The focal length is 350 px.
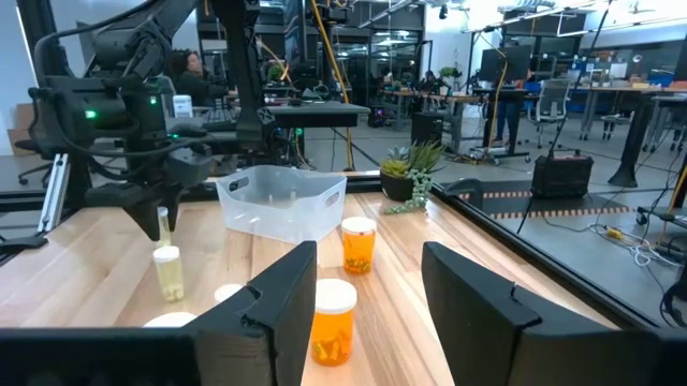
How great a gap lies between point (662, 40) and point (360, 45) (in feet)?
11.991

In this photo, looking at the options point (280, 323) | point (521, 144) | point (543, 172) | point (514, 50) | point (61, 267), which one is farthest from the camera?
point (521, 144)

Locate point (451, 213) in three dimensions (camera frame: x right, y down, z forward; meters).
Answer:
(0.212, 0.037, 0.667)

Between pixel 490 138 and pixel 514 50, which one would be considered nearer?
pixel 514 50

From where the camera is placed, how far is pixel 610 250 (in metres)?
2.332

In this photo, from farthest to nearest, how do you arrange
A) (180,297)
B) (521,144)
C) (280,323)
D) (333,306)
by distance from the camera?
(521,144) → (180,297) → (333,306) → (280,323)

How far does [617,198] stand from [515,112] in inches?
51.92

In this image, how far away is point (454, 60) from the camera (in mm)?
4877

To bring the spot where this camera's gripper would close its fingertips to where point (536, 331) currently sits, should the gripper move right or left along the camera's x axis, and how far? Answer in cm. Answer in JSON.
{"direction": "right", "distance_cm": 2.1}

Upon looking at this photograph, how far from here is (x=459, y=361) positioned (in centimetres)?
8.1

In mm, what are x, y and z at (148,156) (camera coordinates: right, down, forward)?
(-237, -47, 423)

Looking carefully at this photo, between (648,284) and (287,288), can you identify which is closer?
(287,288)

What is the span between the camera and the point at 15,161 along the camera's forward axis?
356.9 cm

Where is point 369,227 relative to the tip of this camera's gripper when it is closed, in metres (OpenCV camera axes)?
(0.026, 0.024, 0.335)

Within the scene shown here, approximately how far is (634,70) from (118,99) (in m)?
5.812

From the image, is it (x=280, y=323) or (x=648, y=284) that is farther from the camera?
(x=648, y=284)

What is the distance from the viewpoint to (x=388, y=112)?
507.4 centimetres

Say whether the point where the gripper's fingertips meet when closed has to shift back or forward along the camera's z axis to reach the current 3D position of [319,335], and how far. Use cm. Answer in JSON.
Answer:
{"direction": "forward", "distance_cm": 19.0}

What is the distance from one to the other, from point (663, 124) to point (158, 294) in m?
4.861

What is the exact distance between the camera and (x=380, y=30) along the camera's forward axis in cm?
484.3

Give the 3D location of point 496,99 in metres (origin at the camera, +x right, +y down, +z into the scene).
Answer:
(1.617, -0.995, 3.597)

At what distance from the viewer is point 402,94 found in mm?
4821

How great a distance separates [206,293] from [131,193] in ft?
0.484

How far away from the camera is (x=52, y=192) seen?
597 mm

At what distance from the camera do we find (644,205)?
3.046 m

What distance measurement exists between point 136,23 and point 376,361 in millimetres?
467

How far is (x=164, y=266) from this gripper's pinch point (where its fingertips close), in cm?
34.8
